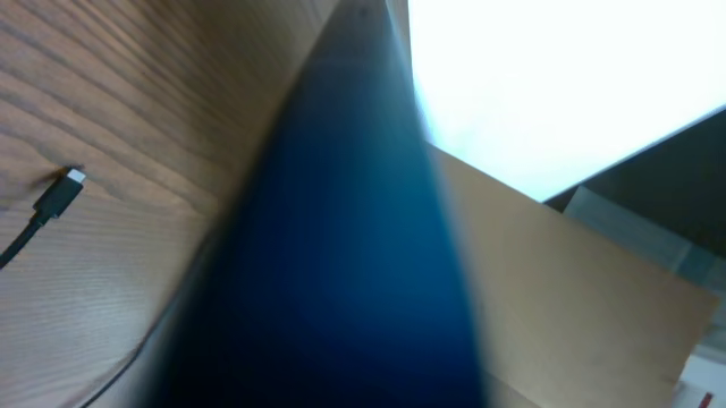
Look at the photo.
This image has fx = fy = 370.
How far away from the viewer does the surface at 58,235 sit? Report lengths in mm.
Approx. 222 mm.
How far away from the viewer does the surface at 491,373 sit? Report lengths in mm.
Approx. 828 mm.
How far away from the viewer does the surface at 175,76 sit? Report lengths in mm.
Approx. 234 mm.
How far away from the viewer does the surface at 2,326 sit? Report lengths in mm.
Approx. 224 mm.
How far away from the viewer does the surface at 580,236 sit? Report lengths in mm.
Approx. 830 mm.
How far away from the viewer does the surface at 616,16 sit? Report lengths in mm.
Approx. 341 mm.
